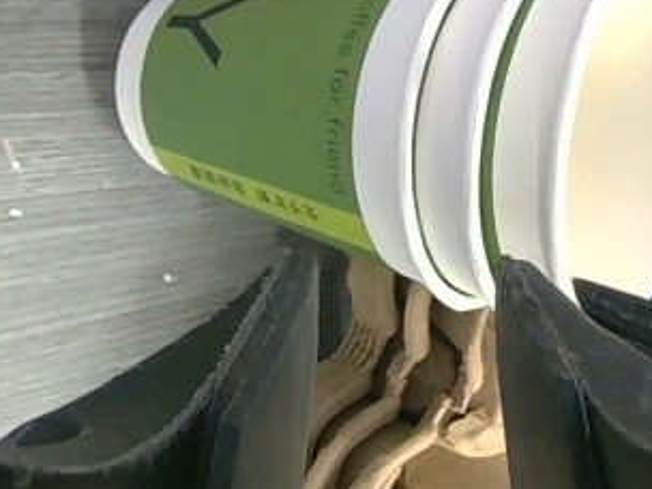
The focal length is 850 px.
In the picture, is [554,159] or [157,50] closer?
[554,159]

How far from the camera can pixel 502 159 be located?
15.2 cm

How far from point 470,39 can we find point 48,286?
171 millimetres

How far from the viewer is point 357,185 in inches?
6.92

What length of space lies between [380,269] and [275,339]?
0.166 m

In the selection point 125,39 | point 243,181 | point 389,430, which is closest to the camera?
point 243,181

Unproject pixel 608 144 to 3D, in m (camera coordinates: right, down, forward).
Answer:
(0.069, -0.024, 0.200)

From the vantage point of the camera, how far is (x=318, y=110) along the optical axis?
18.0 centimetres

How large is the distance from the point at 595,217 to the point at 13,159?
0.544 ft

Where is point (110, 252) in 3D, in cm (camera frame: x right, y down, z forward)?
(-6.8, 0.2, 28.1)

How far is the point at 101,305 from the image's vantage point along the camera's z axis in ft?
0.937

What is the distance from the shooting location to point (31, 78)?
24.9 centimetres

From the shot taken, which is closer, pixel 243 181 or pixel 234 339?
pixel 234 339

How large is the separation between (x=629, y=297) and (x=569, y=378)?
3.30 inches

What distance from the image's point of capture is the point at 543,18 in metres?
0.151

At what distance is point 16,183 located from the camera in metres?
0.257

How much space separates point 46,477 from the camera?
4.7 cm

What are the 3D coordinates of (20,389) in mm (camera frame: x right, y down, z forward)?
(-94, 44, 280)

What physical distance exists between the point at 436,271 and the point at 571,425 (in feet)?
0.331

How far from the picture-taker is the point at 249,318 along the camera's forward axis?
11.0 cm

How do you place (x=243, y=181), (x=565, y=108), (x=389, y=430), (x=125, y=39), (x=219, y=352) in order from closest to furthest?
(x=219, y=352) < (x=565, y=108) < (x=243, y=181) < (x=125, y=39) < (x=389, y=430)

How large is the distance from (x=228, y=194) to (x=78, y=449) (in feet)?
0.540

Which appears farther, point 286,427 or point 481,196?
point 481,196
